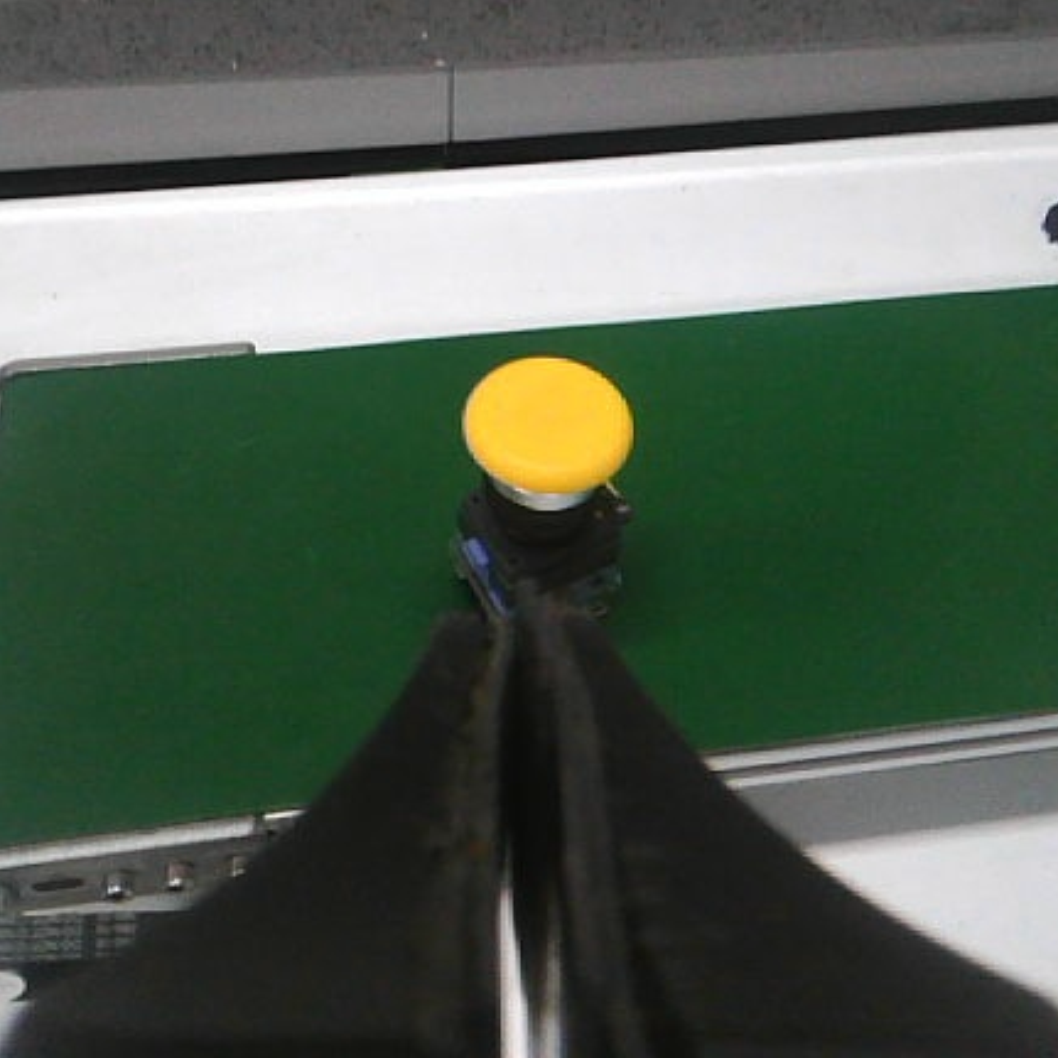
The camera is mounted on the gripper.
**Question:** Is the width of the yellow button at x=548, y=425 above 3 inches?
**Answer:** no

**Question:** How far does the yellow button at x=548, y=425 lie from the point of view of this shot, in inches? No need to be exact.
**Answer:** 11 inches

